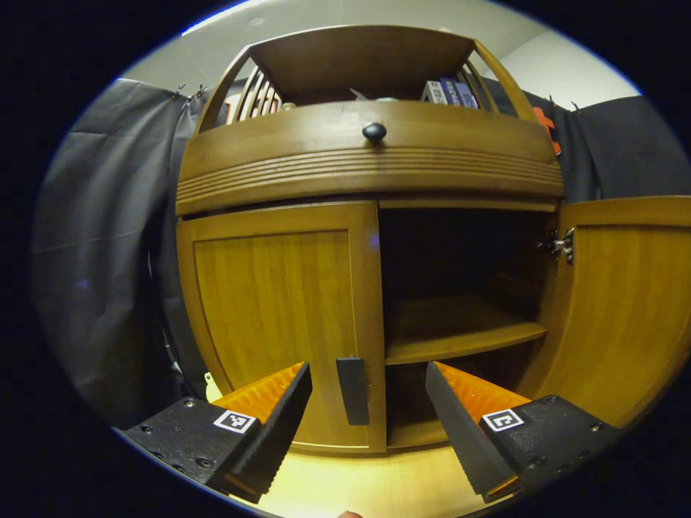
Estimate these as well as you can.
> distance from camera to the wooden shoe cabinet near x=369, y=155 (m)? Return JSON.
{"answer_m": 0.217}
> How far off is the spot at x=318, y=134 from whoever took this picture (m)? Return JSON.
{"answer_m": 0.220}
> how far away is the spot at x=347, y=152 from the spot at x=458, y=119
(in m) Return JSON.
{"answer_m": 0.146}
